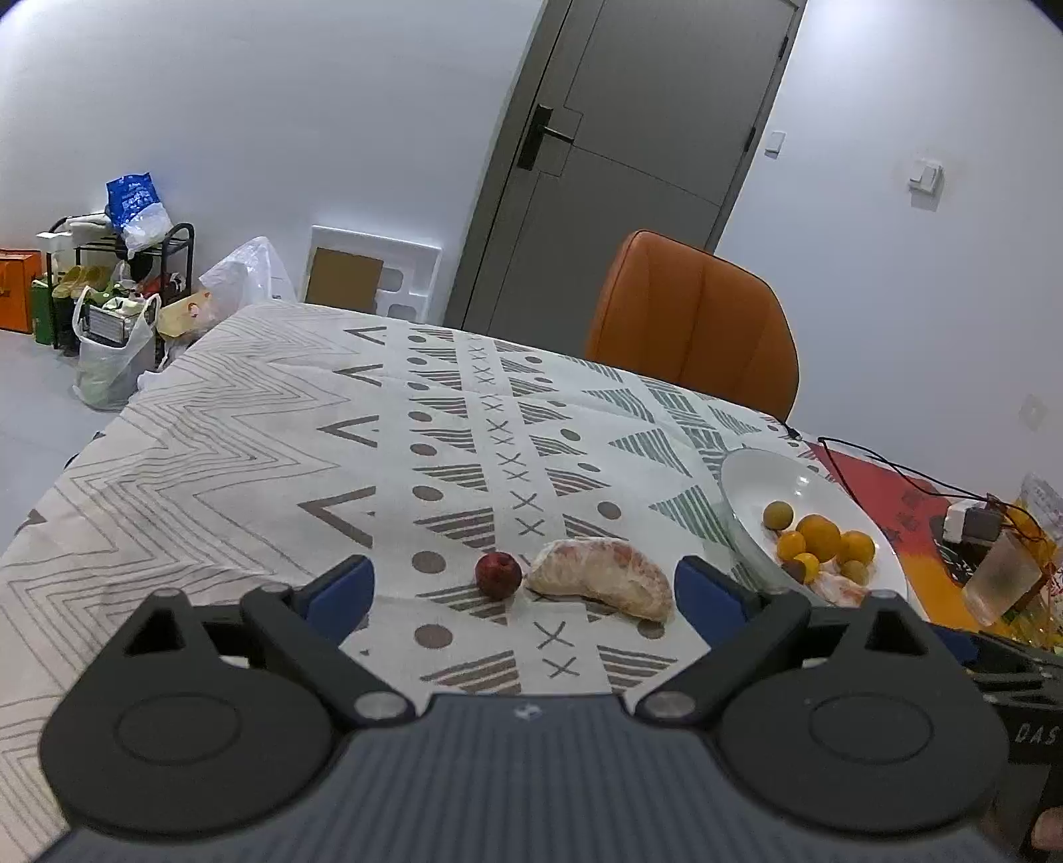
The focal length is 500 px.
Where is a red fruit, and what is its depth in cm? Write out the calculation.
Position in the image: (499, 575)
Edge pixels: (480, 558), (515, 593)
Apparent size = sqrt((515 - 480)^2 + (593 - 558)^2) = 49 px
Real size ≈ 2.6 cm
Depth = focal length * real size / apparent size = 500 * 2.6 / 49 = 26.5 cm
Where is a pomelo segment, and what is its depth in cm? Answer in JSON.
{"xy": [602, 579], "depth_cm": 27.4}
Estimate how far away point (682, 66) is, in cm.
128.3
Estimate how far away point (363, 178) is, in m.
1.408
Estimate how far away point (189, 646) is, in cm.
6.3
